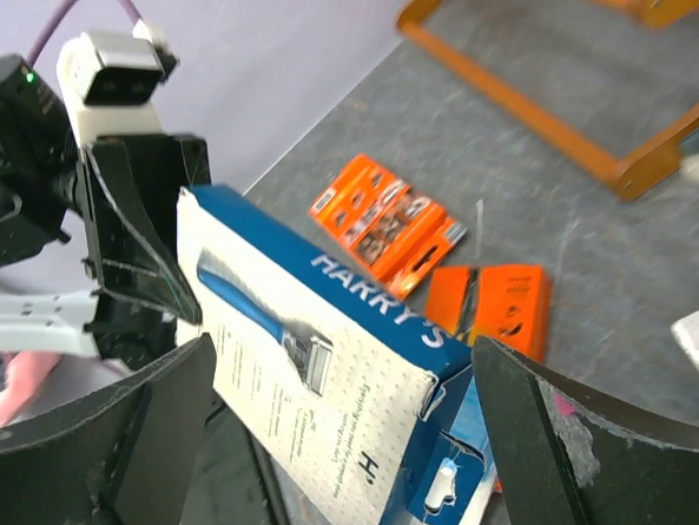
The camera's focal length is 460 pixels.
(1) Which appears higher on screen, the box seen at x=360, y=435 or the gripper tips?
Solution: the gripper tips
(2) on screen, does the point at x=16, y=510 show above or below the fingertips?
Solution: below
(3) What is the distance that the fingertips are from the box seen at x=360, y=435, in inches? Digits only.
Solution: 2.4
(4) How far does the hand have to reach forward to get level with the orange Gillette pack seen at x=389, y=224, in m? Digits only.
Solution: 0.290
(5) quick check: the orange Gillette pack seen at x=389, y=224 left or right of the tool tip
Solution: right
